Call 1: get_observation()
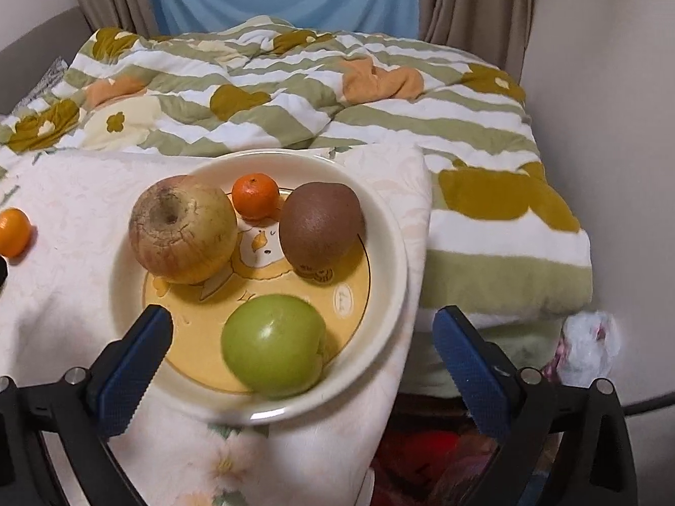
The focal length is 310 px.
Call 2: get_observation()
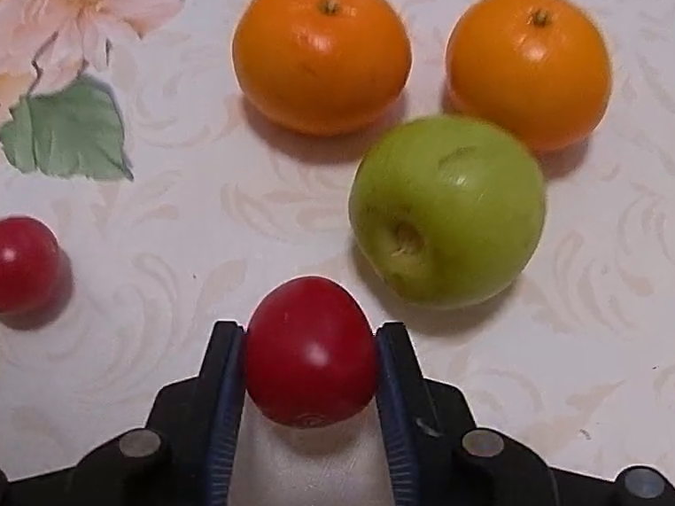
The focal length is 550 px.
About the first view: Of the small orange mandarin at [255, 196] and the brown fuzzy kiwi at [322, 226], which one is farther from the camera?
The small orange mandarin
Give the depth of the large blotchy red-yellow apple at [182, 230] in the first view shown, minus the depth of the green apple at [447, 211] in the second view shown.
4.3 cm
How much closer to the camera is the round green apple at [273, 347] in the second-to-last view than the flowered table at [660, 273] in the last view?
2.5 cm
